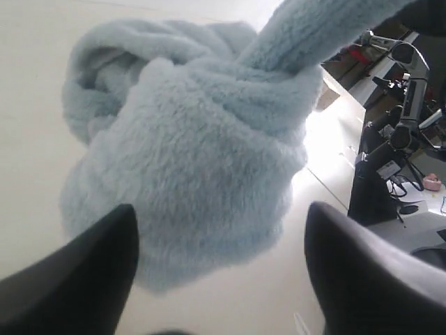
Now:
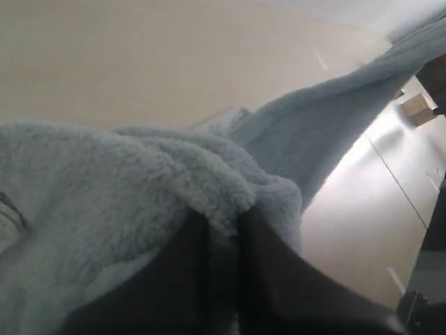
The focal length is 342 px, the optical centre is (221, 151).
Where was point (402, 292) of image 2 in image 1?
hidden
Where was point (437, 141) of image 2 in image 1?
[346, 119]
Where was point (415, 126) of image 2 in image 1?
[322, 109]
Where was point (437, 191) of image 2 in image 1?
[353, 168]
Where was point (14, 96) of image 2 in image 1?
out of view
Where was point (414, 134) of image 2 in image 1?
[324, 117]
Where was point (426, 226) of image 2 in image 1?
[345, 207]
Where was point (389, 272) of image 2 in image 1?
hidden
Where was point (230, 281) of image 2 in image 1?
moved
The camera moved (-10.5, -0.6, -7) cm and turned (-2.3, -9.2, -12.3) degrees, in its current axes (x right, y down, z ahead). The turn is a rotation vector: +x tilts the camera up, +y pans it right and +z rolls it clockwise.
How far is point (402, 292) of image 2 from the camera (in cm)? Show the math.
Match in image 1: hidden, so can't triangulate
Depth ≈ 60.5 cm
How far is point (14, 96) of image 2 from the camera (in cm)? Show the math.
Match in image 1: out of view, so can't triangulate
Depth ≈ 32.0 cm
